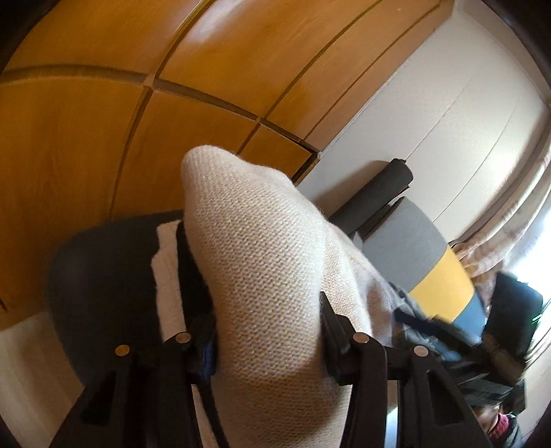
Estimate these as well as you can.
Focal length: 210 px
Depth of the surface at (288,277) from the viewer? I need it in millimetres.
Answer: 96 mm.
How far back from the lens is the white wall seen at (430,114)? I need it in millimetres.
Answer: 829 mm.
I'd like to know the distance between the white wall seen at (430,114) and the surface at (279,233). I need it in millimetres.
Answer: 1421 mm.
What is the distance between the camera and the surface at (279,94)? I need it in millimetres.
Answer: 494 mm.
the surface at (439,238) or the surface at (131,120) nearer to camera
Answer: The surface at (131,120).
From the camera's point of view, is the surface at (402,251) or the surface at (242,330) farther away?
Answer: The surface at (402,251).
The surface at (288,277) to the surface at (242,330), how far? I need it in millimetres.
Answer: 32 mm.
